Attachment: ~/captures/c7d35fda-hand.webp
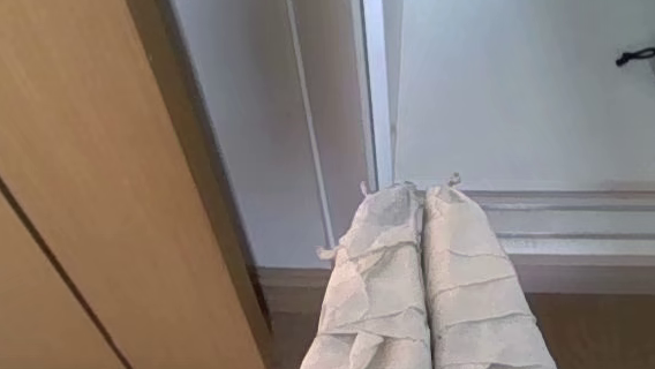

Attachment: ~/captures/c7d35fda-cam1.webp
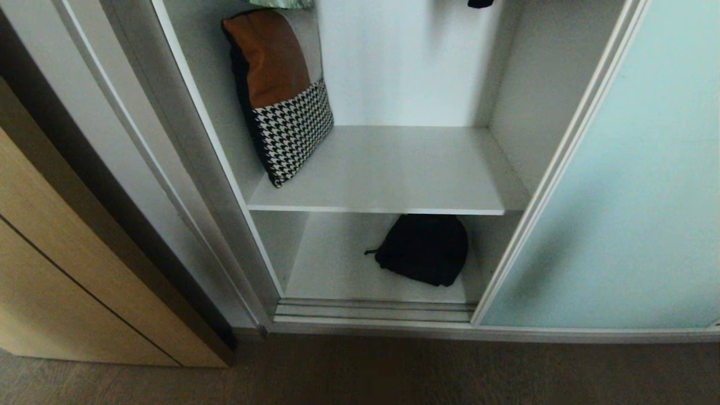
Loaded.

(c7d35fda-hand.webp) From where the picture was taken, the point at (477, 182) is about 0.877 meters away.
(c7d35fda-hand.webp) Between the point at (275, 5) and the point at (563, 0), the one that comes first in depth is the point at (275, 5).
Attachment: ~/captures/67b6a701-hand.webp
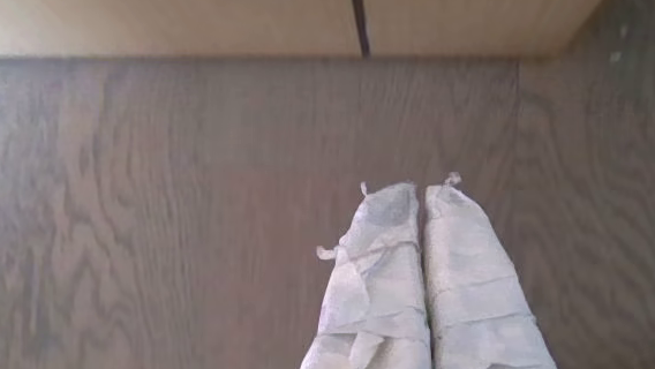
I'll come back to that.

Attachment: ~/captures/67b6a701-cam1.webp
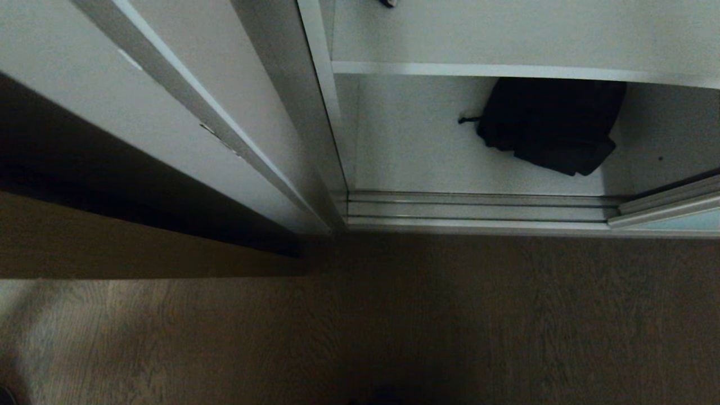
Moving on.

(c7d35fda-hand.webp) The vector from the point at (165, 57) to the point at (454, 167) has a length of 0.476 meters.
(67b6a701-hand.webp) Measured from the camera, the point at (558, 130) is 0.622 meters away.
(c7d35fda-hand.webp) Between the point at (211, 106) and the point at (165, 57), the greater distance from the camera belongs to the point at (211, 106).
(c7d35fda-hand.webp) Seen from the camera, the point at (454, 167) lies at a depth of 0.896 meters.
